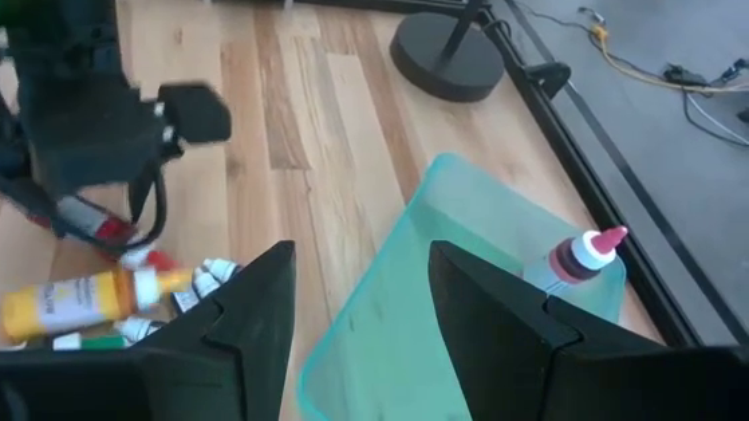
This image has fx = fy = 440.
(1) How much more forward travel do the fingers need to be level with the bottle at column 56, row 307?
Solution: About 13.8cm.
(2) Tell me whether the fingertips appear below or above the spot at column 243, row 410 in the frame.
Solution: Above.
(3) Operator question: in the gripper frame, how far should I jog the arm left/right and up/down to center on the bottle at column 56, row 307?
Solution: 18.3cm to the left, then 12.0cm down.
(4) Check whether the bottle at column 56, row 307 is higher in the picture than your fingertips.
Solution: No.
